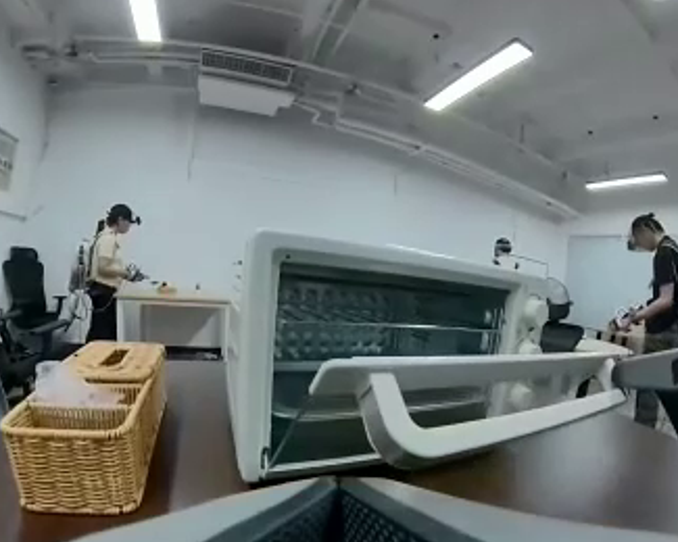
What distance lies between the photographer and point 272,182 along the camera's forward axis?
146.33 inches

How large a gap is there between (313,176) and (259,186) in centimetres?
67.7

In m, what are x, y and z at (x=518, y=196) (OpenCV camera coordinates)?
(3.087, -1.365, 5.123)

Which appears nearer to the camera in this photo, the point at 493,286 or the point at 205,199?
the point at 493,286

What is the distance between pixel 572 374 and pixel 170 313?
3.706 metres

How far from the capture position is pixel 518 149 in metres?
4.483

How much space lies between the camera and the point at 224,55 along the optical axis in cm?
272.4

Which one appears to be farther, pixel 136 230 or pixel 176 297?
pixel 136 230

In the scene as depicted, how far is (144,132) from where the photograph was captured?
3204 millimetres

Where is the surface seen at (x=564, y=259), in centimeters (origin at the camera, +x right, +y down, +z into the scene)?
(445.8, -36.7, 558.1)

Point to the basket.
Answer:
[86, 426]

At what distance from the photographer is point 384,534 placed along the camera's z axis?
0.069m

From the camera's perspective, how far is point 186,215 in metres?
3.371

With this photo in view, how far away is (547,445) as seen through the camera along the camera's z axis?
419 mm

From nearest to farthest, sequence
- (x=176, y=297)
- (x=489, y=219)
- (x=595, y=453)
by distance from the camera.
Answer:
(x=595, y=453)
(x=176, y=297)
(x=489, y=219)

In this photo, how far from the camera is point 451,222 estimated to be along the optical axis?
462.1cm

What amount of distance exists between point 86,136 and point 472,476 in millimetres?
4388

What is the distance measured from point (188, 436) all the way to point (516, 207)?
5.928 metres

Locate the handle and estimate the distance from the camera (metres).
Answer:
(505,405), 0.393 metres
